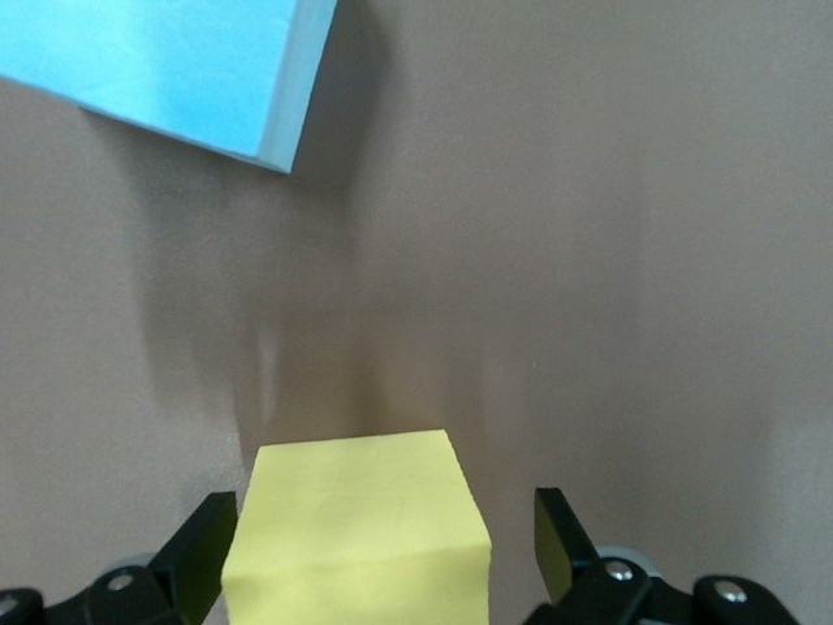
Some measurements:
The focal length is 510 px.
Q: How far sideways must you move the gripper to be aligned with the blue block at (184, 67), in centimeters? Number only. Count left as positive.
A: 3.0
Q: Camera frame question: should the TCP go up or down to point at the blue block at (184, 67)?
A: up
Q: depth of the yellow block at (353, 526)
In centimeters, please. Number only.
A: 12.0
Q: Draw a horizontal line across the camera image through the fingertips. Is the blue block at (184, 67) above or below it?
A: above
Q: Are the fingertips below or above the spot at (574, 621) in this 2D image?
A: above
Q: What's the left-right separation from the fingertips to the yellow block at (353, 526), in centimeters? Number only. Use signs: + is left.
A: 0.5
